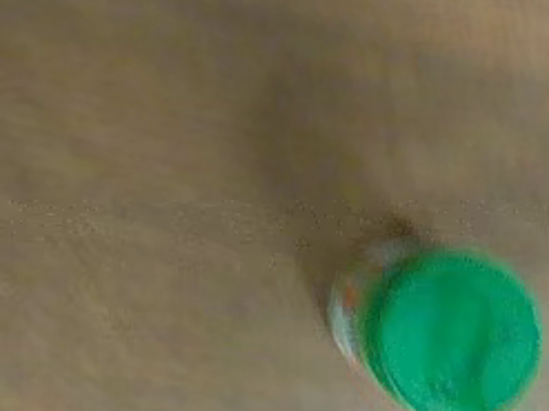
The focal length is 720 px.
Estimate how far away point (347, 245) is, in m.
0.354
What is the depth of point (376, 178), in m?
0.358
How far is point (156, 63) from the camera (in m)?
0.342
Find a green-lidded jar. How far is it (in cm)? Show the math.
Pixel: (436, 329)
Edges: (385, 387), (495, 263)
Size in pixels = sqrt((495 - 385)**2 + (387 - 263)**2) = 166 px
Real size ~ 6.3 cm
Depth = focal length * real size / size in pixels = 720 * 6.3 / 166 = 27.3 cm
